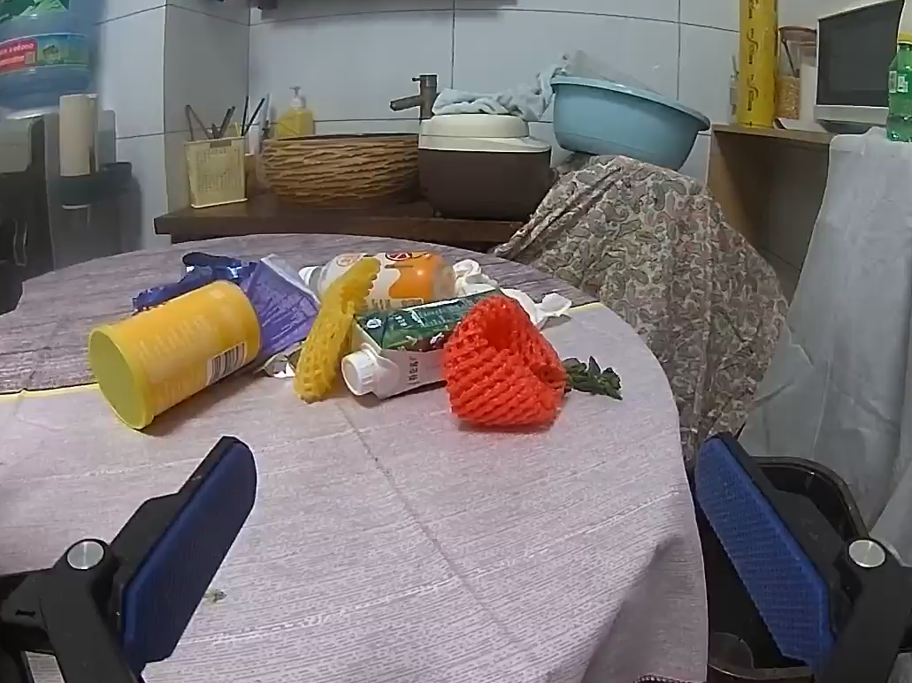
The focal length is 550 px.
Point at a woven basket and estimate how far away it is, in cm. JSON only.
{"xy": [309, 169], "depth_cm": 101.6}
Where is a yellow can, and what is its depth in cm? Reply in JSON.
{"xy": [176, 348], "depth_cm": 30.4}
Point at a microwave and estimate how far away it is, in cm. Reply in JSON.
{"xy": [854, 34], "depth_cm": 73.0}
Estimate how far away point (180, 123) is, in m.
1.099
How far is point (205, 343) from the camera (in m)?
0.325
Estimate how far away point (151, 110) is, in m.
1.027
